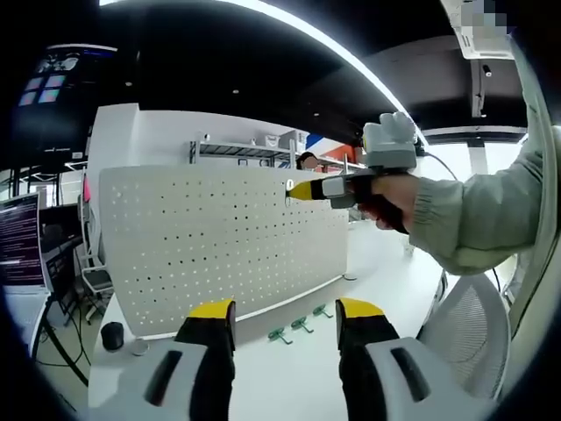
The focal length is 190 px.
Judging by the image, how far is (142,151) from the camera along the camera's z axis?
2002 mm

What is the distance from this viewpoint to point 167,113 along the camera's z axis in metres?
2.161

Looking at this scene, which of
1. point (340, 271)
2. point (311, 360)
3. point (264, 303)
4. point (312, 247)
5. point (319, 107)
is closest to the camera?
point (311, 360)

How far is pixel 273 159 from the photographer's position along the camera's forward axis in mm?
3354

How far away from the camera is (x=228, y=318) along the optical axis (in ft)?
0.268

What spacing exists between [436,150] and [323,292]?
18.684 feet

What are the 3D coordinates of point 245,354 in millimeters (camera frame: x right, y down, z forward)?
(-74, 274, 281)

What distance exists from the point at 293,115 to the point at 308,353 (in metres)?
3.620

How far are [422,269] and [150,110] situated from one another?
349.3cm

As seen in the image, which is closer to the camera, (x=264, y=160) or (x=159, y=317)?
(x=159, y=317)

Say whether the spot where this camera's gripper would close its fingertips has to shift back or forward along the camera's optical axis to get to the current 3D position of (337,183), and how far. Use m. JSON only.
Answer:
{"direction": "forward", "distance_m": 0.086}

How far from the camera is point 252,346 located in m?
0.309

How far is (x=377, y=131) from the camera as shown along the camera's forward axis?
0.182 meters

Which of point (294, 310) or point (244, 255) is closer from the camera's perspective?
point (244, 255)

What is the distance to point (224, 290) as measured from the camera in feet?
1.245

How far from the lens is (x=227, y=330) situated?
7.1cm

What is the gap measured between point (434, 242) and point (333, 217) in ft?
1.466

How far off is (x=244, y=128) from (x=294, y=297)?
311.1 cm

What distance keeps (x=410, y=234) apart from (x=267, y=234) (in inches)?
12.76

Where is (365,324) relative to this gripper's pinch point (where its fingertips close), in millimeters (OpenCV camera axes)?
(44, 5, -49)

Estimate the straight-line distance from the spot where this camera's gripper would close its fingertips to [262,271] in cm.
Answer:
33.0

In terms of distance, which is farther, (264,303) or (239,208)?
(264,303)

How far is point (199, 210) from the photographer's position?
1.122 ft

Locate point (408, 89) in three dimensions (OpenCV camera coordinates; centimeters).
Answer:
(213.0, -211.7, 207.2)

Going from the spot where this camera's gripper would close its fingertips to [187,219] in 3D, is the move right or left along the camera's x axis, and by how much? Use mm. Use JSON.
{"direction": "left", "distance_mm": 185}

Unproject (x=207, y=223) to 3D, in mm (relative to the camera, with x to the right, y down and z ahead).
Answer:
(-154, 18, 353)

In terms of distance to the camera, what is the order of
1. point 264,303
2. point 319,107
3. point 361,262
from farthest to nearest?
point 319,107, point 361,262, point 264,303
